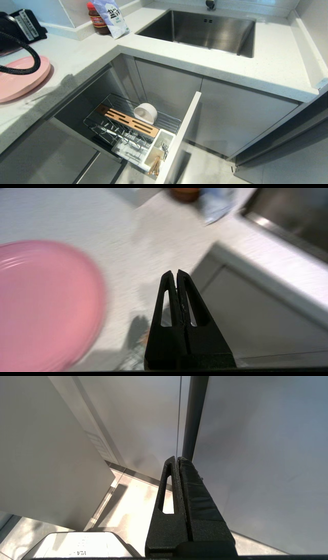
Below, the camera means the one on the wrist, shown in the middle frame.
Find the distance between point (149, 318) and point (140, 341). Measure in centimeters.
~3.4 centimeters
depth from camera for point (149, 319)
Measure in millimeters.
~236 millimeters
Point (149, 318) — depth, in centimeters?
~23.7 centimeters
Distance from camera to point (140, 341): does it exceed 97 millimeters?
Yes
